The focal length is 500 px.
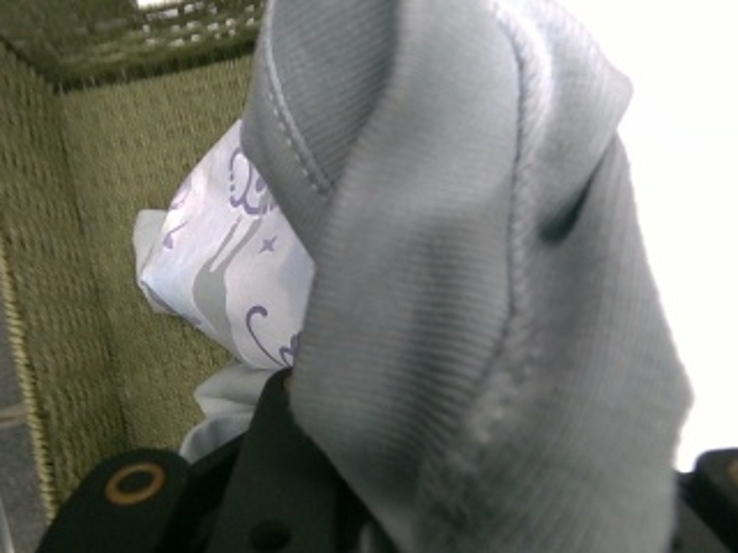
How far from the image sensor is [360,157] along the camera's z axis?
0.231ft

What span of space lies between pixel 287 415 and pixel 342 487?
0.65 inches

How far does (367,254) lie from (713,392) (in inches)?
18.10

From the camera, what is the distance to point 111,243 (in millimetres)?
373

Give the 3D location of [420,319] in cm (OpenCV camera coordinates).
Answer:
(0.7, 0.6, 6.7)

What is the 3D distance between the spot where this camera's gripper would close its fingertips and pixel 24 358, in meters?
0.246

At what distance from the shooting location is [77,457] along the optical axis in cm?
29.1

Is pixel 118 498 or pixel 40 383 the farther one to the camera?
pixel 40 383

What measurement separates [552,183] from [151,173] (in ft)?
1.208

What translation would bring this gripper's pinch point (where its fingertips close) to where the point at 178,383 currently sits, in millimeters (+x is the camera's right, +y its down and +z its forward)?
(-149, 75, 261)

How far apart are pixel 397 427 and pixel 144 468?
3.6cm

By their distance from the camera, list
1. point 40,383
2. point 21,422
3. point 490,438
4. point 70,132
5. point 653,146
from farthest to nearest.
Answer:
point 21,422 > point 653,146 > point 70,132 > point 40,383 > point 490,438

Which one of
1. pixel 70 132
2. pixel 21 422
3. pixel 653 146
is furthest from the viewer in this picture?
pixel 21 422

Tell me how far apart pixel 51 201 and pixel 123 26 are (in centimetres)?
12.8

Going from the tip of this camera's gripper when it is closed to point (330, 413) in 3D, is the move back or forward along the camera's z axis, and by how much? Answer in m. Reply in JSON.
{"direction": "back", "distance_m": 0.046}

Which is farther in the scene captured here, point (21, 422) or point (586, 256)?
point (21, 422)

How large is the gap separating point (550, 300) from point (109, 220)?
383 millimetres

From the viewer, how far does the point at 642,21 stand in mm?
417

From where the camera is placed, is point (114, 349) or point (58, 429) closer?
point (58, 429)

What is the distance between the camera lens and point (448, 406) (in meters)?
0.063

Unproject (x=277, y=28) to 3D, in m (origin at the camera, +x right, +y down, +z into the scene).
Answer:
(-0.014, -0.038, 0.077)

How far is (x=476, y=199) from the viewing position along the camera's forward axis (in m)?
0.069

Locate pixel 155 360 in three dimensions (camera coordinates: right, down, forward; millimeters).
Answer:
(-164, 65, 375)

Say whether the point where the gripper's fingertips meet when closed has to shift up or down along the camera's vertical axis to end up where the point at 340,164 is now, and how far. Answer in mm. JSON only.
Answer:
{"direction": "up", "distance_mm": 24}

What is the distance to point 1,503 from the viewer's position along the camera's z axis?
1026mm

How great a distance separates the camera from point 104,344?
1.187 feet

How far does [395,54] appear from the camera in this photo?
7.1 cm
